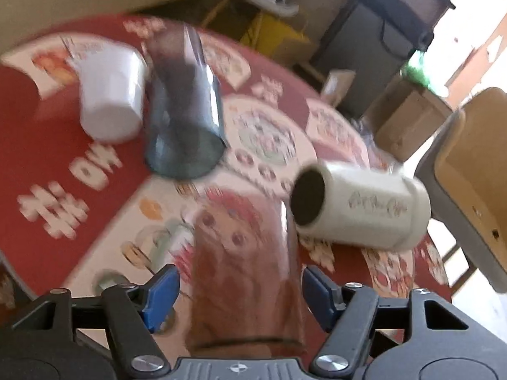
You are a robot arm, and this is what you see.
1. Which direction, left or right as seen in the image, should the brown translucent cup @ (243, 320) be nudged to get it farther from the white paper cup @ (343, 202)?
Left.
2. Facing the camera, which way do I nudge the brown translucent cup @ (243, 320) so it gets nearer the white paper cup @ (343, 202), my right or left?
Left.
